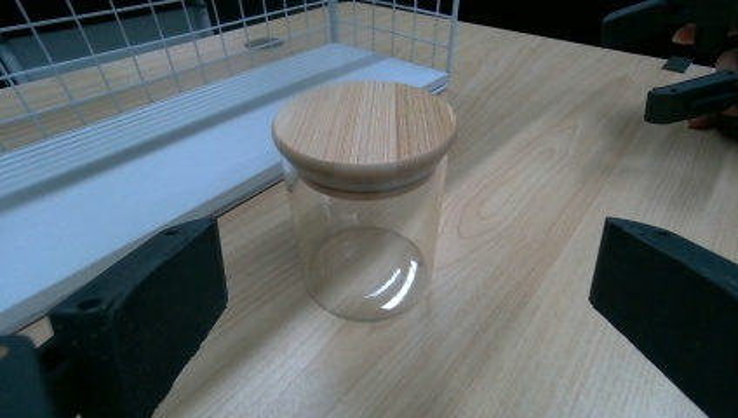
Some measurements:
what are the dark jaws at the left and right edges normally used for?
They're for gripping and picking up objects.
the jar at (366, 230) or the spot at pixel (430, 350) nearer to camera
The jar at (366, 230) is the nearer one.
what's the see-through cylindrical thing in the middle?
a clear jar with a lid
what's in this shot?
An empty clear jar with a round wooden lid stands on a light wood-grain table between dark gripper jaws, with a white wire-mesh rack behind it.
